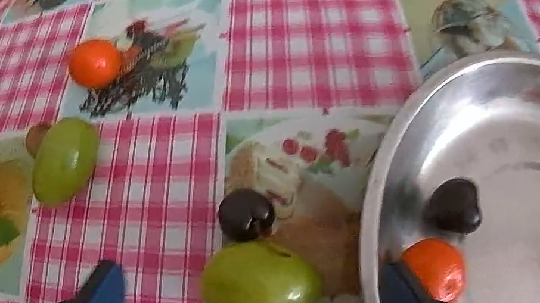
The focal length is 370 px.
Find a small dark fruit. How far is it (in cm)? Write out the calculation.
Location: (246, 215)
Opposite edges: (220, 224), (271, 204)
Apparent size = sqrt((271 - 220)**2 + (224 - 204)**2) = 55 px
True size ~ 2.6 cm
Distance from the camera = focal length * true size / apparent size = 370 * 2.6 / 55 = 17.5 cm
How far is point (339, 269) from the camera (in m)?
0.17
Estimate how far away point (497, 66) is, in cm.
17.1
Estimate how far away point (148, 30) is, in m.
0.25
